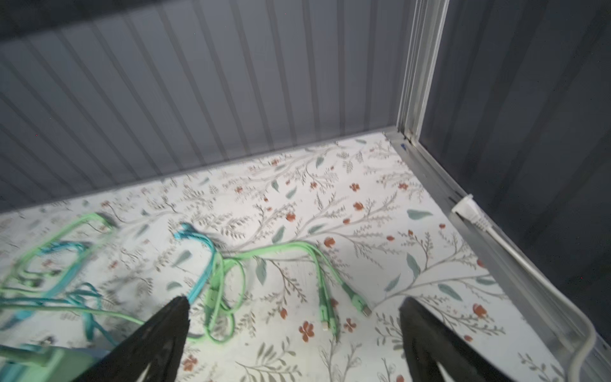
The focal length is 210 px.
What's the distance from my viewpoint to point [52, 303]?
approx. 30.9 cm
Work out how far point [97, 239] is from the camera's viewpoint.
approx. 38.3 cm
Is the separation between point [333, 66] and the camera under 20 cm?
nope
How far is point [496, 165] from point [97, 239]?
approx. 65.4 cm
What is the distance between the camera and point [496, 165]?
approx. 30.0 cm
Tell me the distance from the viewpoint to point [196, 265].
approx. 31.1 cm
